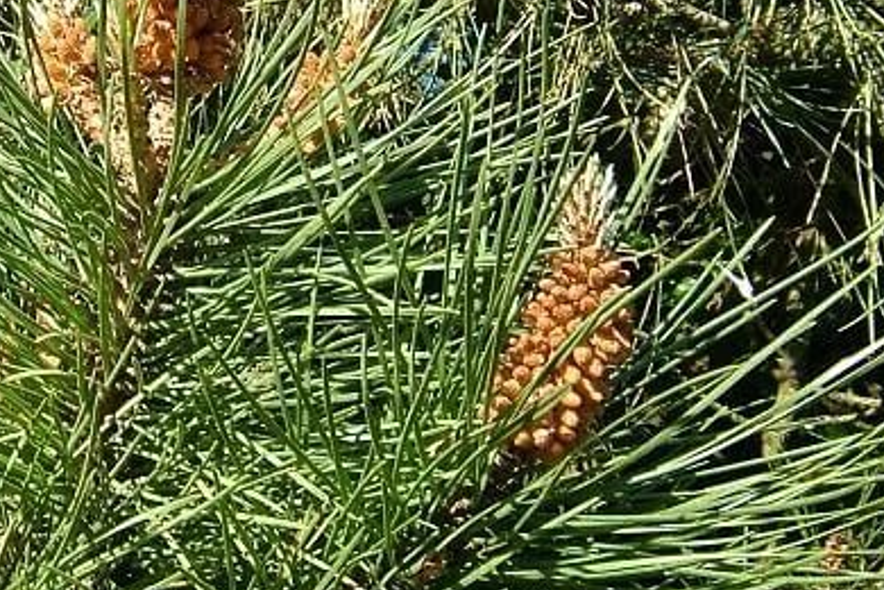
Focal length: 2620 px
- Checking: how far is the surface at [130, 248] from my camera right now (millimeters)? Roughly is fine.
- 867 millimeters
- The surface at [132, 371] from the surface at [130, 248], distance (millimeters)? Roughly is fine.
- 43 millimeters
- Where along the depth axis is the male pine cone @ [558, 323], counting from the camera (millimeters)? Roughly is fine.
- 840 millimeters
- What's the z-distance of the surface at [361, 14] from the camera (millimeters)? Roughly is fine.
- 883 millimeters
